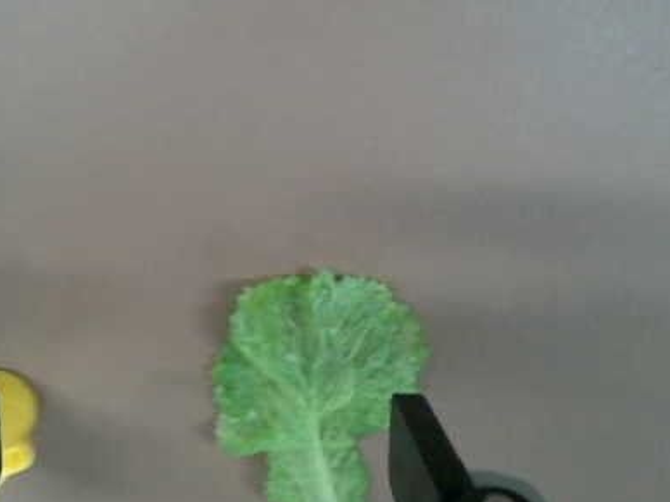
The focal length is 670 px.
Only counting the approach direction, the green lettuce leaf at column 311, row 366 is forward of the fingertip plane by 7in.
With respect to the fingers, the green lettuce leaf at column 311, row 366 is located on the right.
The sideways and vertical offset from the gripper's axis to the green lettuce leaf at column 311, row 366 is 2in right and 3in down.
